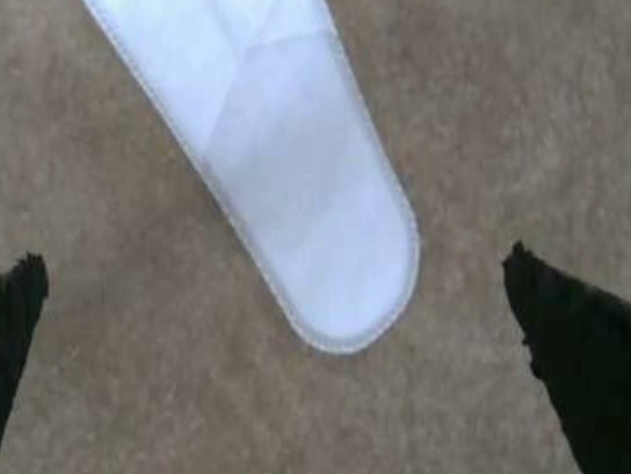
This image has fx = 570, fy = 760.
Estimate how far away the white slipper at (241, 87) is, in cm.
30.7
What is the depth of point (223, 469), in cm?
35.1
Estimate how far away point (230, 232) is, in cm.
32.7
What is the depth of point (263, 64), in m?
0.31
